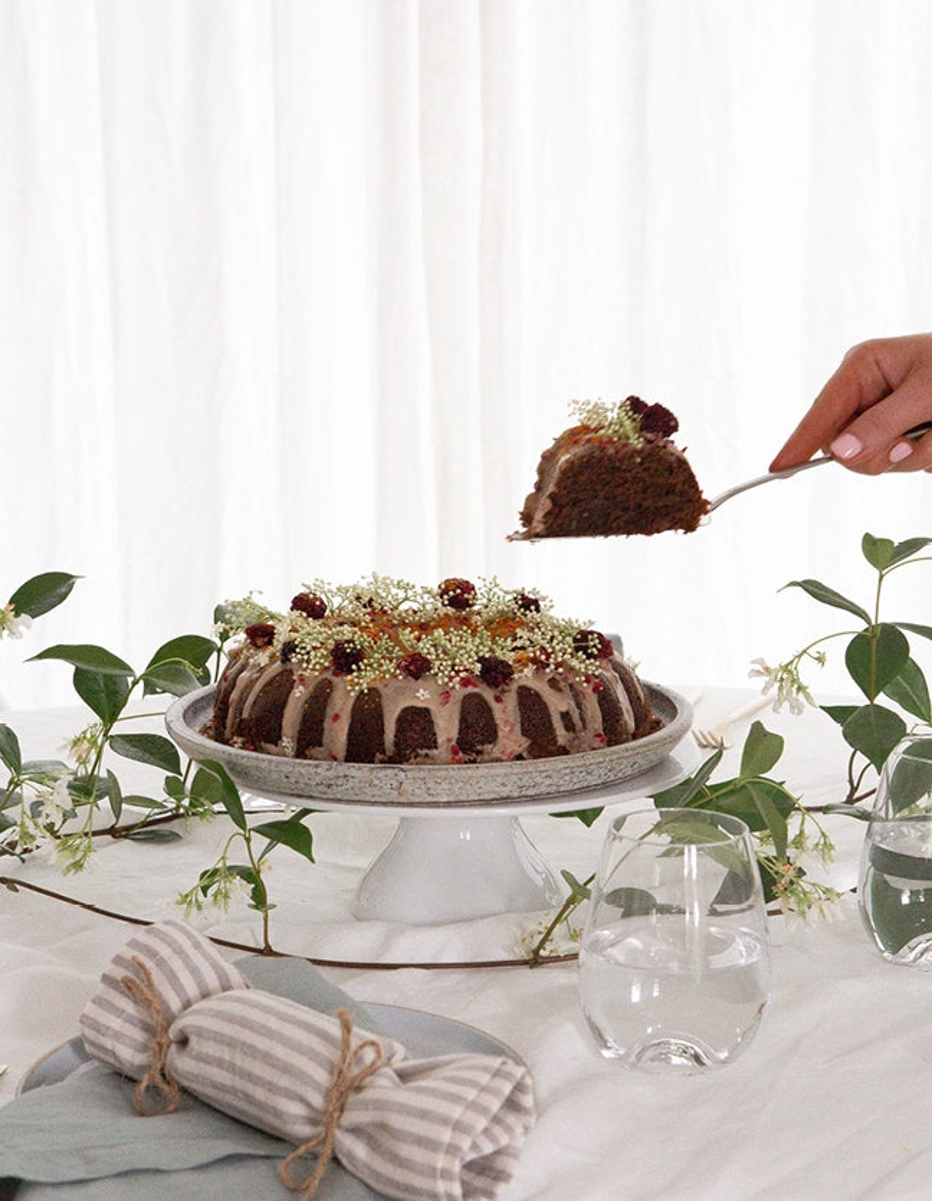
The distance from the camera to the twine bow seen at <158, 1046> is 976 millimetres.
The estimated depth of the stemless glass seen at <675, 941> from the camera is 976 millimetres.
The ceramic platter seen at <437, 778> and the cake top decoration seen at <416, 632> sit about 111 millimetres from each other.
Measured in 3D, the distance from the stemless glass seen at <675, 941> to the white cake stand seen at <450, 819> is 279 millimetres.
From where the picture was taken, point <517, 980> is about 1129 millimetres away.
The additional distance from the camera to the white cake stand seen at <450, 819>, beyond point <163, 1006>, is 237 millimetres.
